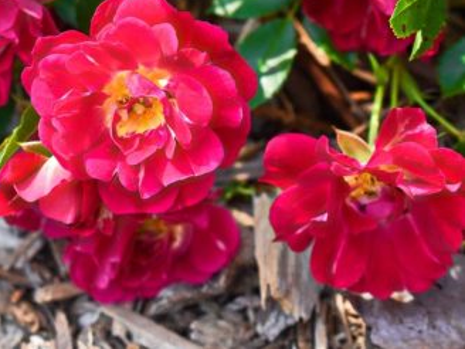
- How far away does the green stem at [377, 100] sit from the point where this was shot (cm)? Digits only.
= 47.3
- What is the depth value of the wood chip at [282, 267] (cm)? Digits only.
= 49.1
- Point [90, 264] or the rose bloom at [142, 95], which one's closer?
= rose bloom at [142, 95]
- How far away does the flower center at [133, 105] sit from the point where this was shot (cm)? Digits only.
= 42.6
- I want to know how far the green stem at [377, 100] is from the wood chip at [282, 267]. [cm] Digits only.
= 5.6
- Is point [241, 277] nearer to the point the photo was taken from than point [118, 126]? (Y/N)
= N.
